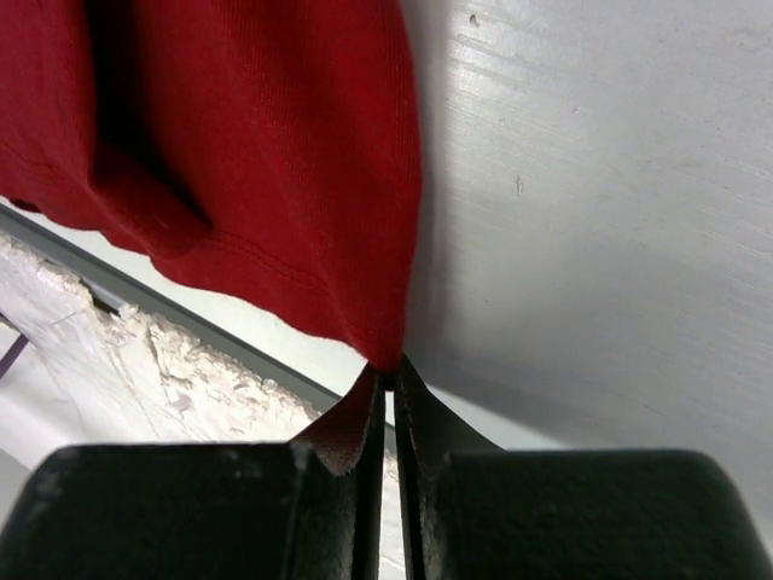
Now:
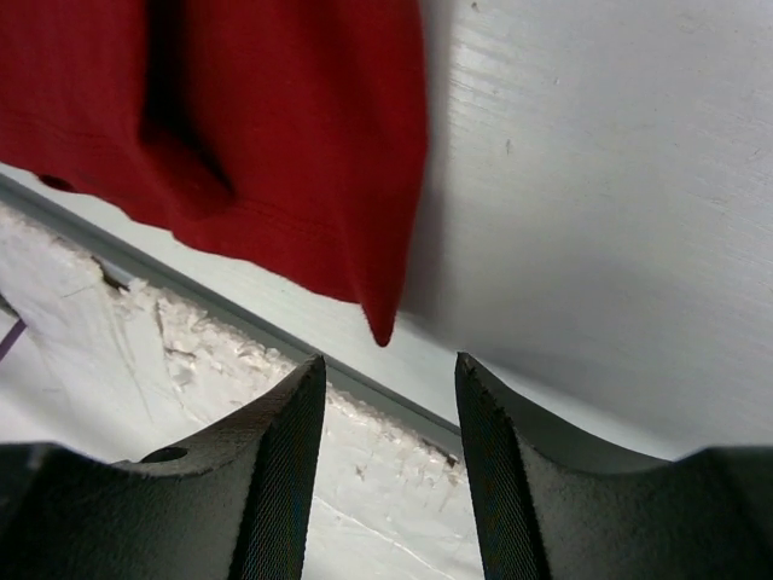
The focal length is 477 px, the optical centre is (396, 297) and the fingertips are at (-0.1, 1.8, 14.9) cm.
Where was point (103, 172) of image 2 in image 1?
[71, 205]
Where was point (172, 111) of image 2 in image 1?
[137, 138]
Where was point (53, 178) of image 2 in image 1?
[26, 203]
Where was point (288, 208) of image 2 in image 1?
[270, 246]
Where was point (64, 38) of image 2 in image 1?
[5, 63]
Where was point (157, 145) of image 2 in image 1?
[119, 183]
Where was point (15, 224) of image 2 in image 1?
[2, 245]
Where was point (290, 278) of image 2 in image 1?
[281, 317]
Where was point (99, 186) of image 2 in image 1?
[70, 219]
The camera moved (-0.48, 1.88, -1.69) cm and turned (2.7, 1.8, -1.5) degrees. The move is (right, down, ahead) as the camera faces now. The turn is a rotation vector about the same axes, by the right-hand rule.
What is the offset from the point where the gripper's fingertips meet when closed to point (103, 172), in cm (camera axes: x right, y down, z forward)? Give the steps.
Match in image 1: (71, 205)
Lens distortion: small
Corrected for the turn = (71, 205) rotated by (-2.7, -1.8, 1.5) degrees = (54, 218)
Parallax in x = 54 - 103 = -49 px
Pixels from centre = 54 - 396 = -342 px
Depth = (focal length * move right - pixels from centre * move ahead) / parallax = (477 * (-0.48) - (-342) * (-1.69)) / (-49) = (-228.96 - 577.98) / (-49) = -806.94 / (-49) = 16.5 cm
Right of the camera ~ -10.3 cm
Down from the camera ~ -4.4 cm
Offset = (right, down, depth) - fingertips = (-10.3, -4.4, 16.5) - (-0.1, 1.8, 14.9) = (-10.2, -6.2, 1.6) cm
Between the fingers? no
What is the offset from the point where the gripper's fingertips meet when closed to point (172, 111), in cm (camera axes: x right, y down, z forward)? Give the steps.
Match in image 1: (137, 138)
Lens distortion: small
Corrected for the turn = (137, 138) rotated by (-2.7, -1.8, 1.5) degrees = (125, 153)
Parallax in x = 125 - 172 = -47 px
Pixels from centre = 125 - 396 = -271 px
Depth = (focal length * move right - pixels from centre * move ahead) / parallax = (477 * (-0.48) - (-271) * (-1.69)) / (-47) = (-228.96 - 457.99) / (-47) = -686.95 / (-47) = 14.6 cm
Right of the camera ~ -7.0 cm
Down from the camera ~ -5.8 cm
Offset = (right, down, depth) - fingertips = (-7.0, -5.8, 14.6) - (-0.1, 1.8, 14.9) = (-6.9, -7.6, -0.3) cm
Between the fingers? no
